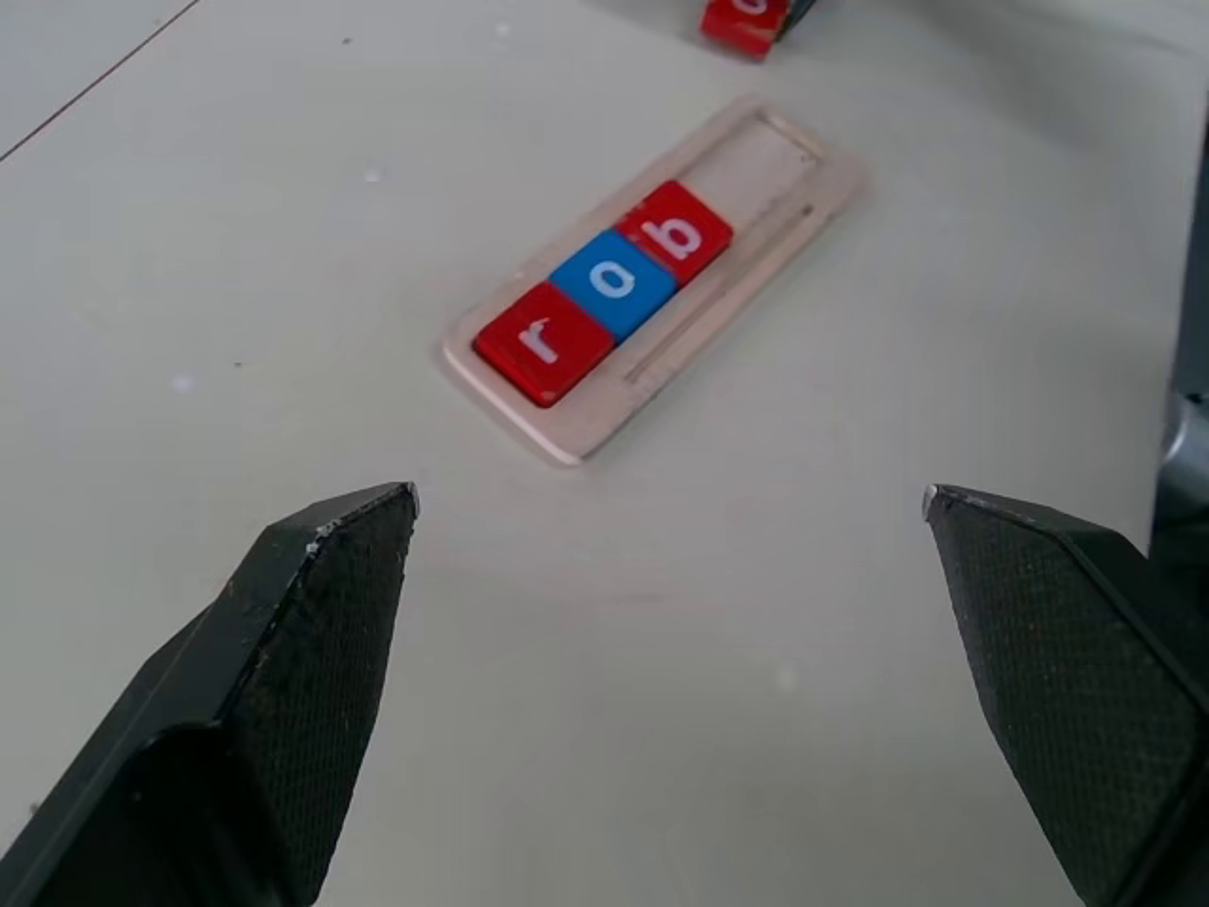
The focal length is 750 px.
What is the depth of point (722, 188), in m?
0.270
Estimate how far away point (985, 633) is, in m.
0.087
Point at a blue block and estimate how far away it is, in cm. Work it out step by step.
Pixel: (611, 278)
Endpoints: (580, 251), (651, 313)
Apparent size = sqrt((651 - 580)^2 + (313 - 251)^2) = 94 px
Actual size: about 3.1 cm
Distance = focal length * actual size / apparent size = 750 * 3.1 / 94 = 24.7 cm
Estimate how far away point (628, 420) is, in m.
0.222
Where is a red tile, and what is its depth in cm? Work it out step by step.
Pixel: (543, 344)
Endpoints: (508, 308), (579, 379)
Apparent size = sqrt((579 - 508)^2 + (379 - 308)^2) = 100 px
Actual size: about 3.1 cm
Distance = focal length * actual size / apparent size = 750 * 3.1 / 100 = 23.2 cm
